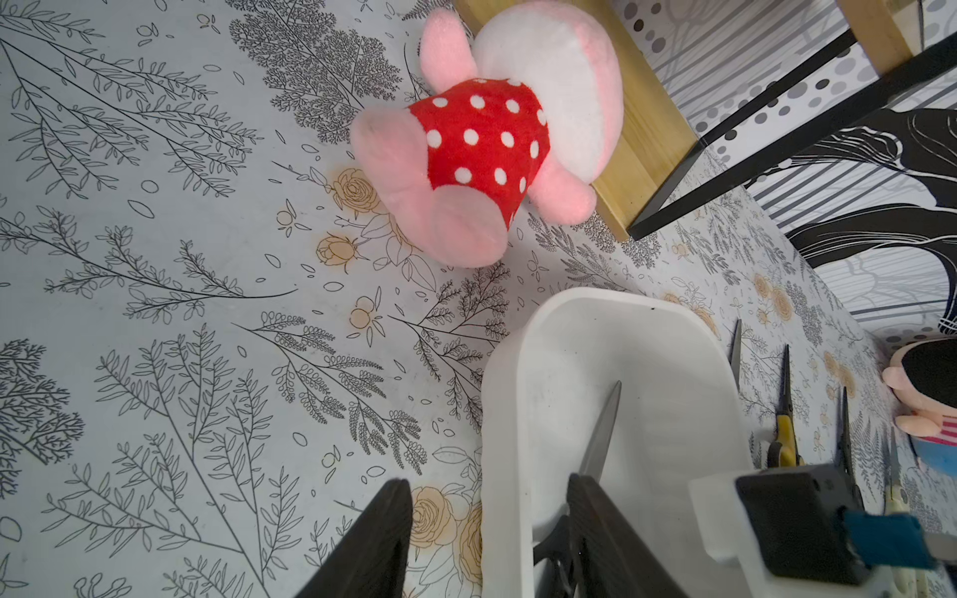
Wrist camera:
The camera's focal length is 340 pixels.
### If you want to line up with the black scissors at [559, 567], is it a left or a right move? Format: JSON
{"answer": "right"}

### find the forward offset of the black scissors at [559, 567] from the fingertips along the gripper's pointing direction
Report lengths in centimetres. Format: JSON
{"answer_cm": 4.7}

